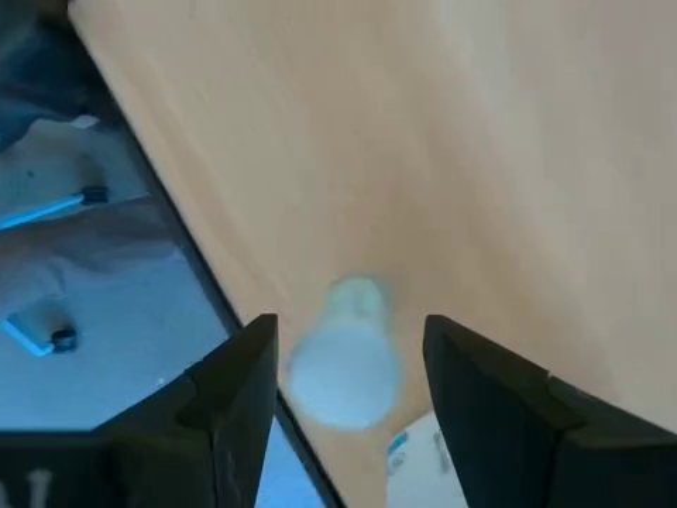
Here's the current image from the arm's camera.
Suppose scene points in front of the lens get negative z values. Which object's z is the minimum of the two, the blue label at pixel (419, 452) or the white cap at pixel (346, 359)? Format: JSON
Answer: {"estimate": "the blue label"}
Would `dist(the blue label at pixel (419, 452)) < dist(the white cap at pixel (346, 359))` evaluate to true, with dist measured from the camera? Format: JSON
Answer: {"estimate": "no"}
